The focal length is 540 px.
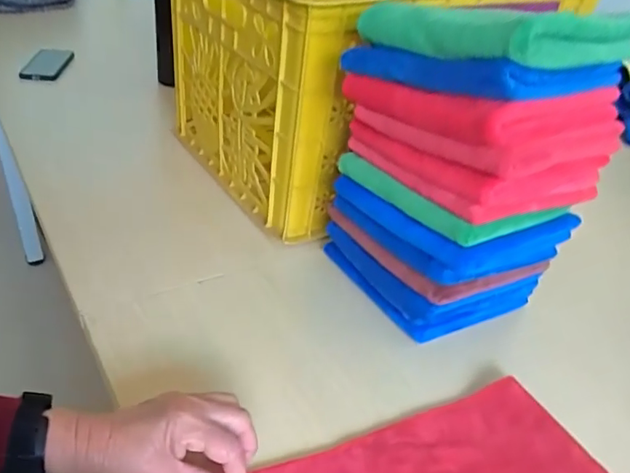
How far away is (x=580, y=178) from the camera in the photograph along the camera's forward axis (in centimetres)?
52.7

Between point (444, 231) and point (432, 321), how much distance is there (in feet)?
0.344

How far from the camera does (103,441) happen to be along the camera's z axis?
13.86 inches

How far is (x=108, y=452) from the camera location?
0.349 m

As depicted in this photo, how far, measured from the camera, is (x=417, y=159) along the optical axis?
502 millimetres

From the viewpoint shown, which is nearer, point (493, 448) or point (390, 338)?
point (493, 448)

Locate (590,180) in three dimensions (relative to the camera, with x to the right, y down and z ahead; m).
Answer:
(0.250, -0.049, 0.539)

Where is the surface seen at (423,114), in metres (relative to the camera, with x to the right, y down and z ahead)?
(0.088, -0.101, 0.473)

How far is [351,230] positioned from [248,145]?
0.652 feet

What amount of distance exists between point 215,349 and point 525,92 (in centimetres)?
38.6

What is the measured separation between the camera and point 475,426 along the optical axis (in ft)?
1.583

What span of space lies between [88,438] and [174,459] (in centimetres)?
6.3

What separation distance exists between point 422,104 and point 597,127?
0.155 meters

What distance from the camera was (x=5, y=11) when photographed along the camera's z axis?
158.0 cm

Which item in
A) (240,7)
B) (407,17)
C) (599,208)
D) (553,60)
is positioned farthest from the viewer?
(599,208)

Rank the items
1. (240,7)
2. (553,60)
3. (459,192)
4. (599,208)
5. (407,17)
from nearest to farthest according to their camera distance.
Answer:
(553,60)
(459,192)
(407,17)
(240,7)
(599,208)

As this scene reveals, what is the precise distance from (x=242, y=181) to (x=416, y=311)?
32.1cm

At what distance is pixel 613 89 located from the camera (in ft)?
1.689

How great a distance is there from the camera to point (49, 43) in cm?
140.9

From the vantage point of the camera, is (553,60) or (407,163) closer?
(553,60)

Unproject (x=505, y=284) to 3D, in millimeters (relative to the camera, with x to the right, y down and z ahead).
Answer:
(191, 50, 577)

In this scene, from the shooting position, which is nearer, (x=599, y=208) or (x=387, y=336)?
(x=387, y=336)

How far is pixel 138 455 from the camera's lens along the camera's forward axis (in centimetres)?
35.2
